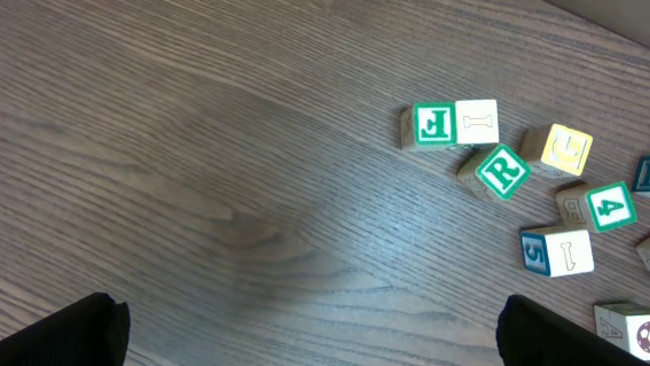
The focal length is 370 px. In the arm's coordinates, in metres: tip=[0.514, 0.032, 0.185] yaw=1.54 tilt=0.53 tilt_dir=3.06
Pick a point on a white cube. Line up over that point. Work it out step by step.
White cube: pixel (556, 246)
Spot straight below the gripper: (290, 246)
Error right in the picture ≈ 0.182 m
Error up in the picture ≈ 0.004 m
Picture right, in the arm's axes = (cos(yaw), sin(yaw)) = (cos(1.54), sin(1.54)) = (0.031, 1.000)
Picture up, in the arm's axes = (-sin(yaw), cos(yaw)) = (-1.000, 0.031)
Move = error right * picture right + error up * picture up = 0.182 * (0.031, 1.000) + 0.004 * (-1.000, 0.031) = (0.002, 0.182) m
Target = tip + move = (0.514, 0.032) + (0.002, 0.182) = (0.516, 0.214) m
Length of the move = sqrt(0.002^2 + 0.182^2) = 0.182 m
Lined up before the move (within 0.02 m)? 0.182 >= 0.02, so no
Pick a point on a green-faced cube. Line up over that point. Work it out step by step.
Green-faced cube: pixel (493, 176)
Spot straight below the gripper: (290, 246)
Error right in the picture ≈ 0.139 m
Error up in the picture ≈ 0.051 m
Picture right, in the arm's axes = (cos(yaw), sin(yaw)) = (cos(1.54), sin(1.54)) = (0.031, 1.000)
Picture up, in the arm's axes = (-sin(yaw), cos(yaw)) = (-1.000, 0.031)
Move = error right * picture right + error up * picture up = 0.139 * (0.031, 1.000) + 0.051 * (-1.000, 0.031) = (-0.047, 0.141) m
Target = tip + move = (0.514, 0.032) + (-0.047, 0.141) = (0.467, 0.173) m
Length of the move = sqrt((-0.047)^2 + 0.141^2) = 0.149 m
Lined up before the move (within 0.02 m)? 0.149 >= 0.02, so no
